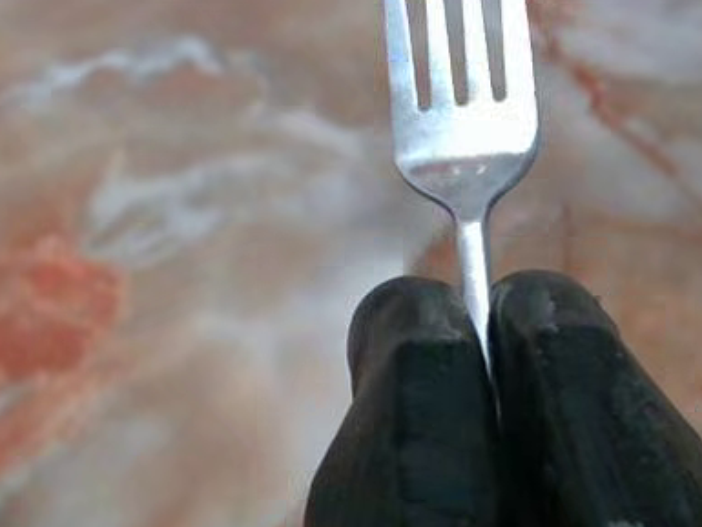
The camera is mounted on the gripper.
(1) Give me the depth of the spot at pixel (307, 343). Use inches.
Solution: It's roughly 7.0 inches from the lens.
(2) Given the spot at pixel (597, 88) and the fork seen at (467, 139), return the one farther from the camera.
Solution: It's the spot at pixel (597, 88).
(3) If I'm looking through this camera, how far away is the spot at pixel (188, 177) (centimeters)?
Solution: That's 21.6 centimeters.
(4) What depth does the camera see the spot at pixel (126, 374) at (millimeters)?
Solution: The depth is 173 millimeters.
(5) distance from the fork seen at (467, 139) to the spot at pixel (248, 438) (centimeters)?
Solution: Just about 8.4 centimeters.
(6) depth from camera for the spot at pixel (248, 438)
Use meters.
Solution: Its depth is about 0.161 meters.
